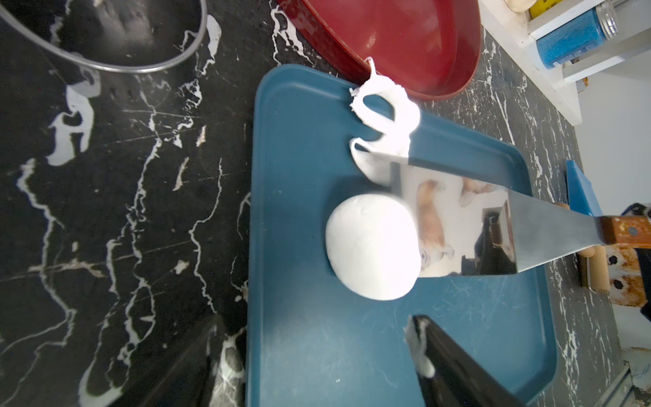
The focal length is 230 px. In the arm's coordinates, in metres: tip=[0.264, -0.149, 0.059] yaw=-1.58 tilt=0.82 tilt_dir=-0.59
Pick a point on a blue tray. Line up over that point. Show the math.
Blue tray: pixel (329, 355)
Spot straight below the gripper: (278, 302)
Offset right in the image ≈ 0.034 m
Offset up in the image ≈ -0.034 m
Image right, in the arm's axes = (cos(yaw), sin(yaw)) = (cos(-1.58), sin(-1.58)) = (-0.009, -1.000)
Image up, in the arm's axes = (-sin(yaw), cos(yaw)) = (1.000, -0.009)
Move = offset right × image right + offset up × image up = 0.034 × (-0.009, -1.000) + (-0.034) × (1.000, -0.009) = (-0.034, -0.034) m
Target = tip + move = (0.264, -0.149) + (-0.034, -0.034) = (0.230, -0.183) m
Length of the move = √((-0.034)² + (-0.034)²) = 0.048 m
Lined up already (within 0.02 m)? 0.048 ≥ 0.02, so no
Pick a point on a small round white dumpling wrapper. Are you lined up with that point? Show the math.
Small round white dumpling wrapper: pixel (371, 235)
Spot straight below the gripper: (278, 302)
Offset right in the image ≈ 0.050 m
Offset up in the image ≈ 0.037 m
Image right, in the arm's axes = (cos(yaw), sin(yaw)) = (cos(-1.58), sin(-1.58)) = (-0.009, -1.000)
Image up, in the arm's axes = (-sin(yaw), cos(yaw)) = (1.000, -0.009)
Move = offset right × image right + offset up × image up = 0.050 × (-0.009, -1.000) + 0.037 × (1.000, -0.009) = (0.037, -0.050) m
Target = tip + move = (0.264, -0.149) + (0.037, -0.050) = (0.301, -0.199) m
Length of the move = √(0.037² + (-0.050)²) = 0.062 m
Lined up (within 0.02 m)? 0.062 ≥ 0.02, so no
